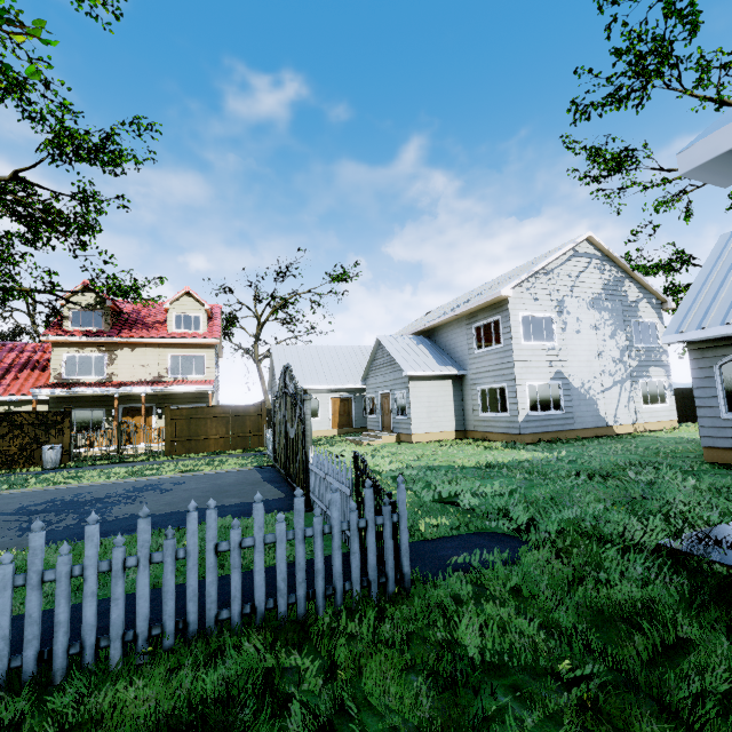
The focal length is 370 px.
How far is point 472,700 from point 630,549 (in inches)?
127

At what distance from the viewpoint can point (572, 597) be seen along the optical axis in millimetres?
3445

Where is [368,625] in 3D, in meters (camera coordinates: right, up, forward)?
(0.03, -2.36, 3.34)

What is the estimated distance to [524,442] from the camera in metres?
14.8

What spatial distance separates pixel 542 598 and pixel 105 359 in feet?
76.3

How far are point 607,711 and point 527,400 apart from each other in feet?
46.5

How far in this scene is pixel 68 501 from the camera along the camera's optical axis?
9633 millimetres

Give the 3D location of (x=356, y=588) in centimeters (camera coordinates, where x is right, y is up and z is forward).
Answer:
(-10, -223, 366)

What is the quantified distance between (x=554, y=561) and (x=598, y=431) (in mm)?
14948

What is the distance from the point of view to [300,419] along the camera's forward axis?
8883 millimetres

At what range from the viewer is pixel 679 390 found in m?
21.5

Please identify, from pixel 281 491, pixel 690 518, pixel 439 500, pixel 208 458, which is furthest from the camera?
pixel 208 458

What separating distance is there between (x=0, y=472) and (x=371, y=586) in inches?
722

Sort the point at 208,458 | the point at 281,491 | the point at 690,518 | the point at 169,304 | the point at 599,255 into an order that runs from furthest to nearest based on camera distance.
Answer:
the point at 169,304, the point at 599,255, the point at 208,458, the point at 281,491, the point at 690,518

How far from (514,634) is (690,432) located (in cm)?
1900

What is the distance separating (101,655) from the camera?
3.04 m

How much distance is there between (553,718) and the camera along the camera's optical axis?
2201 mm

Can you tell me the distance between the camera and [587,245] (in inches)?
696

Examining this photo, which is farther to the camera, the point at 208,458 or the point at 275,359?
the point at 275,359

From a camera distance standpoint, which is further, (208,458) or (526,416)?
(208,458)

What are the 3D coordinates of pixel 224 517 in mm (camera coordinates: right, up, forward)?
(-2712, -2910, 7027)

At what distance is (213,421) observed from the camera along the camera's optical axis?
18.1 metres

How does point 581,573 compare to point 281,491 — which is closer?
point 581,573
